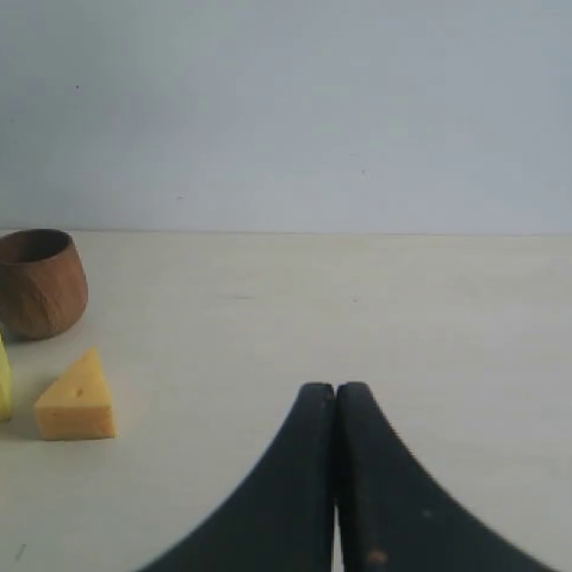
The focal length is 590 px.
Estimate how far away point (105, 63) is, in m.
0.601
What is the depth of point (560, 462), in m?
0.413
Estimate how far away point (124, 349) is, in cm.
50.4
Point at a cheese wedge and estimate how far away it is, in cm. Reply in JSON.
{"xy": [73, 410], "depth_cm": 39.9}
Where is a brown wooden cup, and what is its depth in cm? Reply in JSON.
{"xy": [36, 274], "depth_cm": 47.3}
